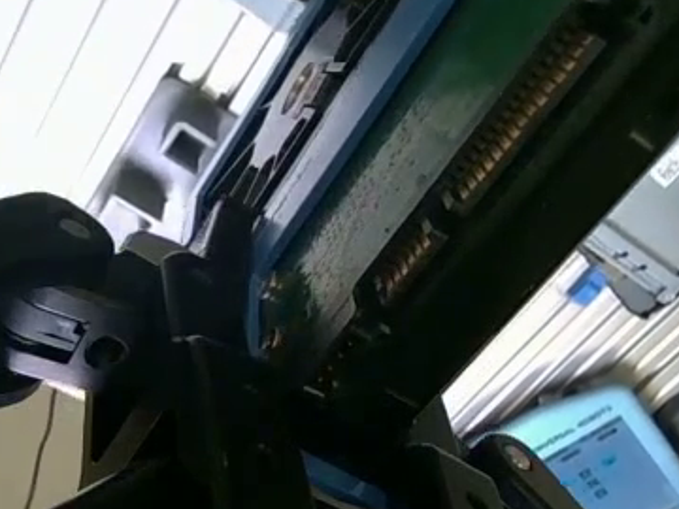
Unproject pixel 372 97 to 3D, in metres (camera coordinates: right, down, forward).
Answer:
(0.005, -0.025, 0.120)

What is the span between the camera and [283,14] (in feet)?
1.08

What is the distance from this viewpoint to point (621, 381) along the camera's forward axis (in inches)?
26.00

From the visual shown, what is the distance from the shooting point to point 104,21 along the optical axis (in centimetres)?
48.2

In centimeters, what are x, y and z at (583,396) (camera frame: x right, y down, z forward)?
(19.9, 11.8, 63.1)

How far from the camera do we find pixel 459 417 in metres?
0.66

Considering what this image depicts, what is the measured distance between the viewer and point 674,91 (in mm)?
91

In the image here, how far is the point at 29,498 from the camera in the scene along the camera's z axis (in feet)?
1.90

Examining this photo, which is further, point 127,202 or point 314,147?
point 127,202

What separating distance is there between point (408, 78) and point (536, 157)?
0.102ft

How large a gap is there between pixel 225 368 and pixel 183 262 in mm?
31

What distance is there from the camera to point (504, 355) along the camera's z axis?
63.6 cm

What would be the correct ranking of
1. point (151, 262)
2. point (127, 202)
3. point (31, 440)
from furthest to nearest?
1. point (31, 440)
2. point (127, 202)
3. point (151, 262)

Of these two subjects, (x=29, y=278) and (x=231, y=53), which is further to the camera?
(x=231, y=53)

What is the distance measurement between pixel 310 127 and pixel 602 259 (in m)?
0.31

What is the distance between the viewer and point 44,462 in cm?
60.4

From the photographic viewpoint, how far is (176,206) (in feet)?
1.76

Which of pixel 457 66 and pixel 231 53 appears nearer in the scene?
pixel 457 66

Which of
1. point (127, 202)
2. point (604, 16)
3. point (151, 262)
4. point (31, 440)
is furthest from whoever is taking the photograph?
point (31, 440)

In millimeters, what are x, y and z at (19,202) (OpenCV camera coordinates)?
(-46, -8, 105)

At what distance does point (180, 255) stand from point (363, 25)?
55mm

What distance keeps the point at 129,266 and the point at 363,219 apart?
38mm
